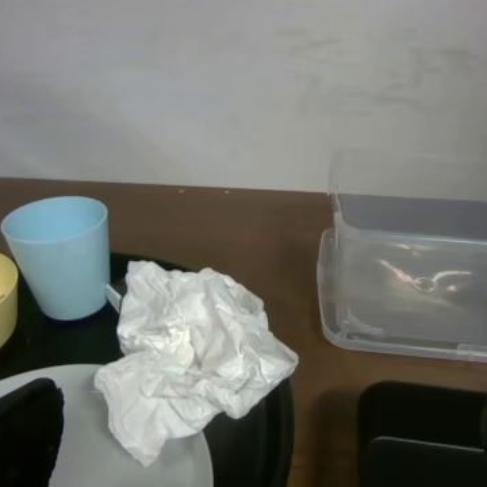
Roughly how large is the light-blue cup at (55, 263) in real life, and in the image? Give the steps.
Real size ≈ 10.2 cm
Endpoints: (53, 198), (58, 320)
Size in pixels = √((58 − 53)² + (320 − 198)²) = 122 px
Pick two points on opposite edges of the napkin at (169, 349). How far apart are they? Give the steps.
Real size ≈ 11.3 cm
Endpoints: (103, 392), (254, 296)
Size in pixels = √((254 − 103)² + (392 − 296)²) = 179 px
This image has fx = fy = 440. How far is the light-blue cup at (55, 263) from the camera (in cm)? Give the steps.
Distance = focal length × real size / size in pixels = 440 × 10.2 / 122 = 36.8 cm
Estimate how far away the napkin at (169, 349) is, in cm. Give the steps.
Distance = focal length × real size / size in pixels = 440 × 11.3 / 179 = 27.8 cm
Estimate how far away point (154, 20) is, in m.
0.529
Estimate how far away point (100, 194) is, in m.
0.602
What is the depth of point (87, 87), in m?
0.572
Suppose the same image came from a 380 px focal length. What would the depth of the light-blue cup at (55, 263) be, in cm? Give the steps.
Distance = focal length × real size / size in pixels = 380 × 10.2 / 122 = 31.8 cm
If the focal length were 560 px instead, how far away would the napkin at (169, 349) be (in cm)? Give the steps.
Distance = focal length × real size / size in pixels = 560 × 11.3 / 179 = 35.4 cm
